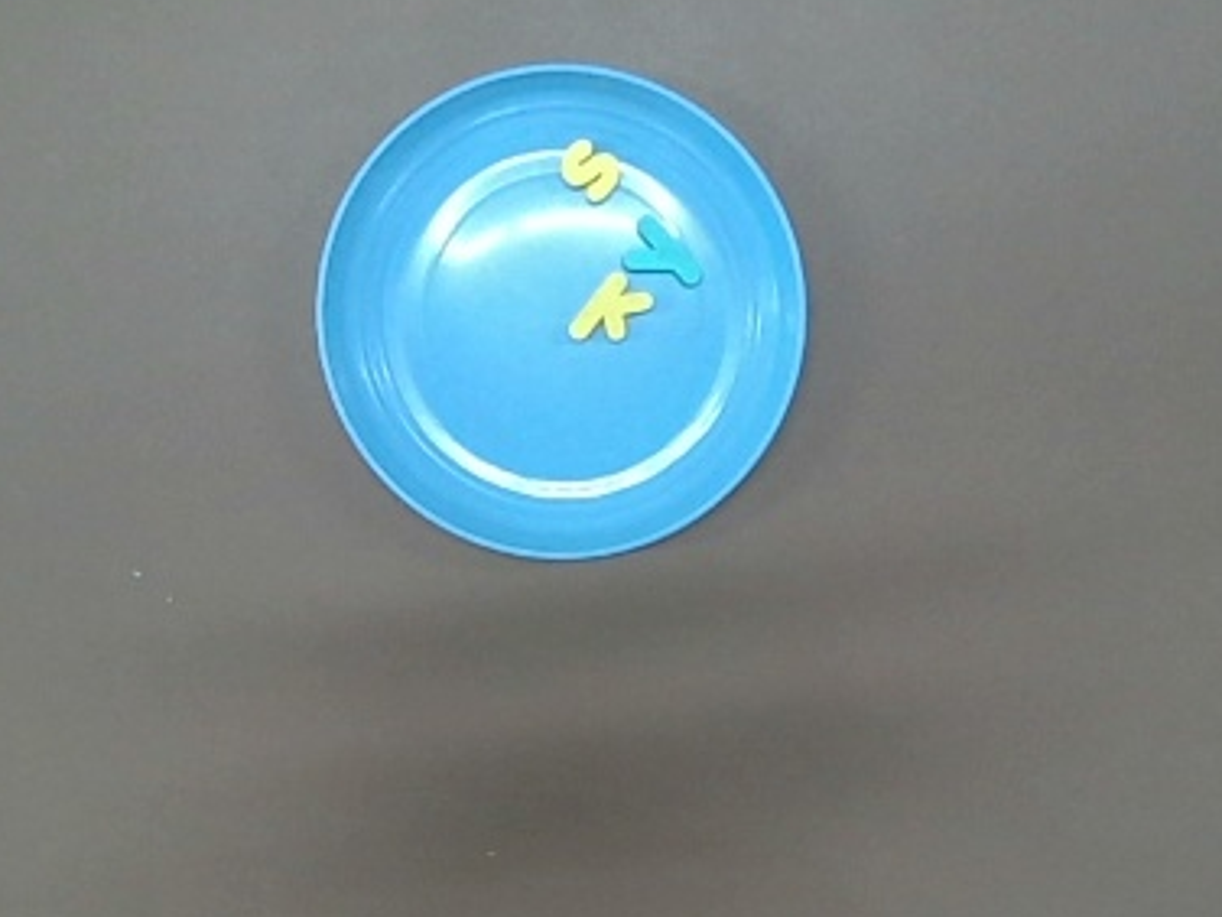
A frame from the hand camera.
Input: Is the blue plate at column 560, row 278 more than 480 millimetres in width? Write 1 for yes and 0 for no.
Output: 0
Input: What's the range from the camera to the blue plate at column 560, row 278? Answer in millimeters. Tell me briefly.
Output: Depth: 521 millimetres.
